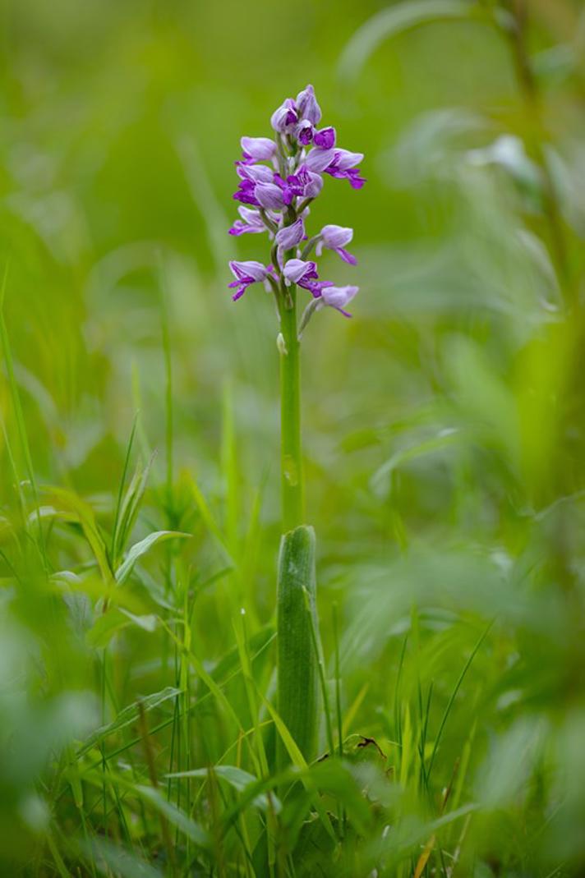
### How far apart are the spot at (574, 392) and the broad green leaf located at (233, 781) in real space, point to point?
~167 mm

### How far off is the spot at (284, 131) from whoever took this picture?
~466 mm

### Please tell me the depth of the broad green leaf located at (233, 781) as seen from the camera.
~430 mm

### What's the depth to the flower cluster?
~464 mm

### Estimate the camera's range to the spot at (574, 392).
~410 mm

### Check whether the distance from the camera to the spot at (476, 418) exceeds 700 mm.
no

